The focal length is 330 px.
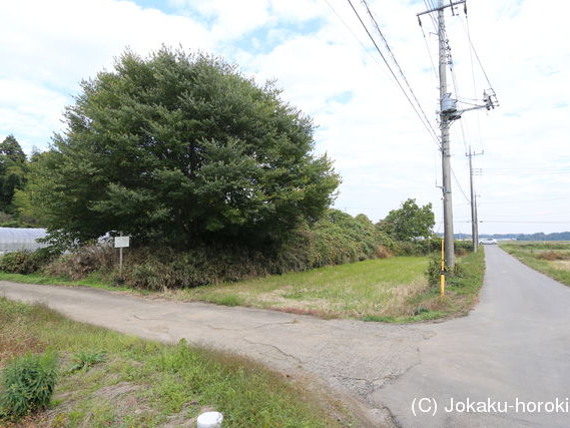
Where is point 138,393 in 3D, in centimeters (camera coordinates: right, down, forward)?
(-159, 195, 358)

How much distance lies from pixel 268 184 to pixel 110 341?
28.9 ft

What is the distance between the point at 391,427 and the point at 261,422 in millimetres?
1425

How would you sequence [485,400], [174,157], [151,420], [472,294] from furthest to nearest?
1. [174,157]
2. [472,294]
3. [485,400]
4. [151,420]

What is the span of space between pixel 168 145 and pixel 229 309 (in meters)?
6.63

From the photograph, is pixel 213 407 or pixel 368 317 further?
pixel 368 317

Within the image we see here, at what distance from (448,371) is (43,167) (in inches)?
658

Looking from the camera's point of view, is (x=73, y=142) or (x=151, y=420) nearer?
(x=151, y=420)

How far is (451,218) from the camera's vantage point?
13151 mm

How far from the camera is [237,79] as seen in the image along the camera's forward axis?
1478 cm

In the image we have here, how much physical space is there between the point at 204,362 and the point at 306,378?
55.5 inches

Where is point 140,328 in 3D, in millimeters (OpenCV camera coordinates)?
(-3138, 2480, 7149)

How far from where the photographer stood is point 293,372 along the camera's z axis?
483cm

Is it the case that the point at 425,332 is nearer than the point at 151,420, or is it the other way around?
the point at 151,420

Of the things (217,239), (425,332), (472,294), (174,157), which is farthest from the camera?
(217,239)

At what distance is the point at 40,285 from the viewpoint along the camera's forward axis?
13.3m

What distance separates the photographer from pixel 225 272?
14412 millimetres

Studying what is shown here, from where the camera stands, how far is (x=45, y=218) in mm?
15453

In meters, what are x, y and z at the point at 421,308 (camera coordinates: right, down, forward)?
(3.51, 2.43, 8.65)

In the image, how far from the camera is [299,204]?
1475cm

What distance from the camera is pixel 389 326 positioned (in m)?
7.36

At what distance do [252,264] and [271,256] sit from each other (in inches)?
68.3

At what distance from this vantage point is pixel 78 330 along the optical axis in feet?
20.8
